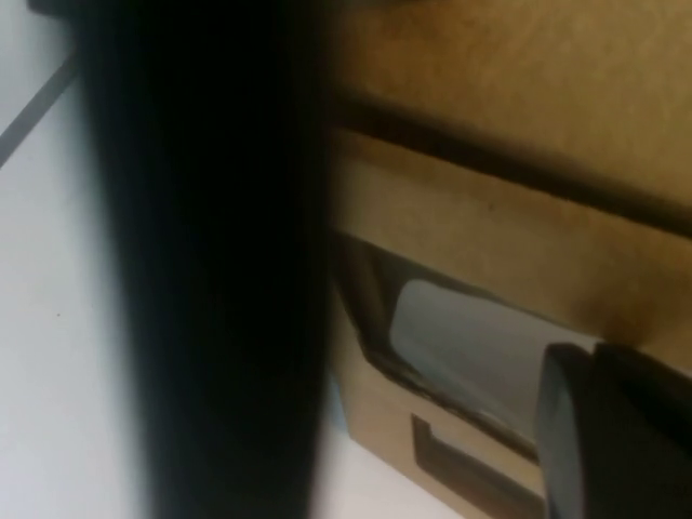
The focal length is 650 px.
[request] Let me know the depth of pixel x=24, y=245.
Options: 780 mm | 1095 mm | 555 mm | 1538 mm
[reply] 555 mm
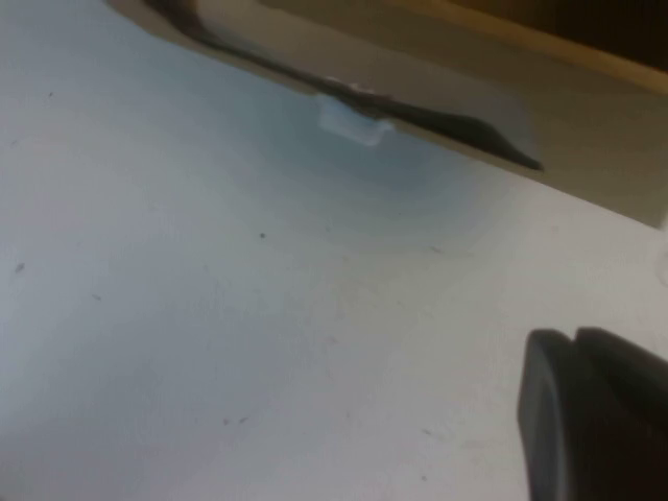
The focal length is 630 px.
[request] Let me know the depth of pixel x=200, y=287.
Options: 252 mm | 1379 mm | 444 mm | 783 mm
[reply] 444 mm
